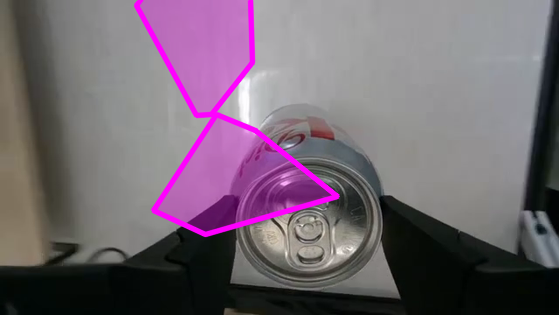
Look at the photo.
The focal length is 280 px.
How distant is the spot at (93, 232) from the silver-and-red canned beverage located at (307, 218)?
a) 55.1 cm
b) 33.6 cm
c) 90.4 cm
b
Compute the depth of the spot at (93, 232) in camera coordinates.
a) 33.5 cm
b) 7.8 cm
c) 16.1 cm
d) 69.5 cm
a
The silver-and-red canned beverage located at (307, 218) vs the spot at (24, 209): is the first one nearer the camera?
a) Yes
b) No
a
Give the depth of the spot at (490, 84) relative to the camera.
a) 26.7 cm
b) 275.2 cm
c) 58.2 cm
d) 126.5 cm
a
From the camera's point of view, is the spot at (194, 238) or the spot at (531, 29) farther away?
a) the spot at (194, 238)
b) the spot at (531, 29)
b
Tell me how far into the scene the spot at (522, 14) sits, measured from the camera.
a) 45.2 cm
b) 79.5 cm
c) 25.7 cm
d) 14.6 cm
c
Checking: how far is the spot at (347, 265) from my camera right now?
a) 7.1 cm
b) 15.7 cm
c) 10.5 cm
c
